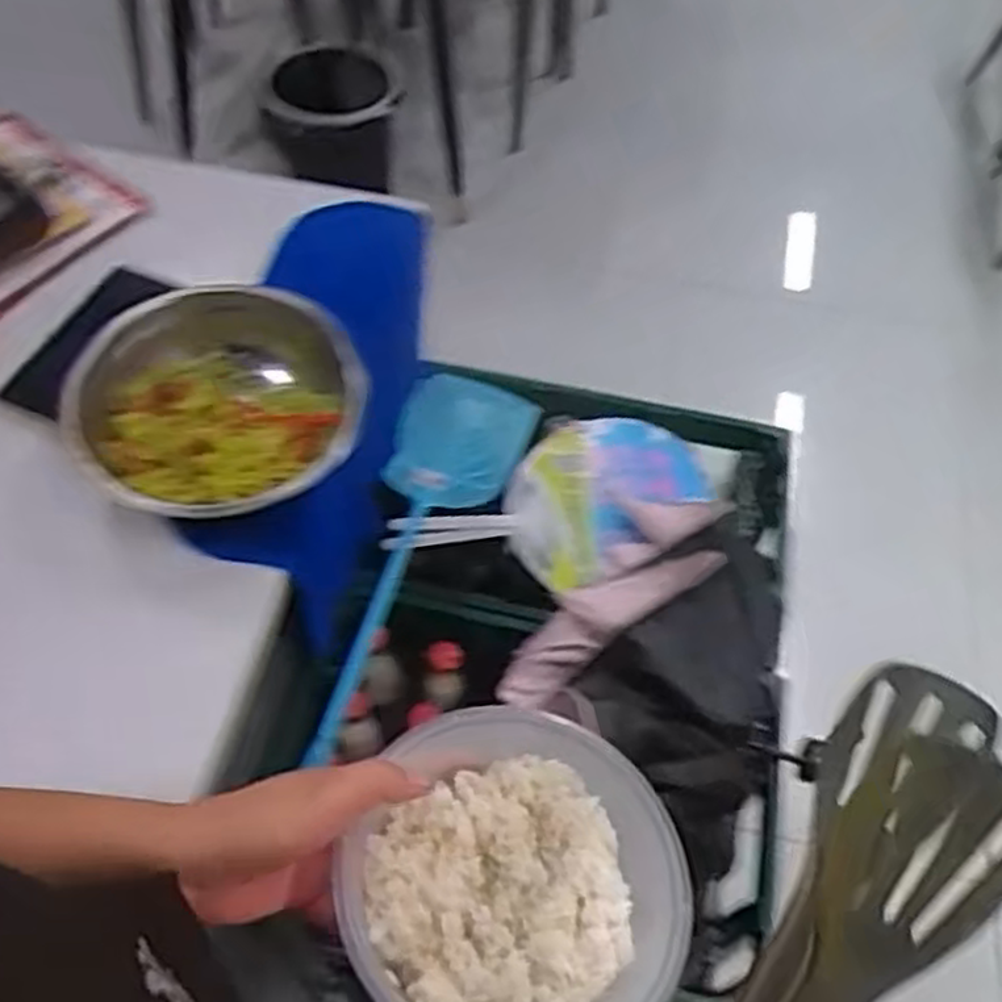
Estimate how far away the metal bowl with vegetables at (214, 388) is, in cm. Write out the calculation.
Endpoints: (59, 401), (368, 401)
Real span: about 21.7 cm
Span in pixels = 368 - 59 = 309 px
Focal length: about 950 px
Depth = focal length * real span / span in pixels = 950 * 21.7 / 309 = 66.7 cm
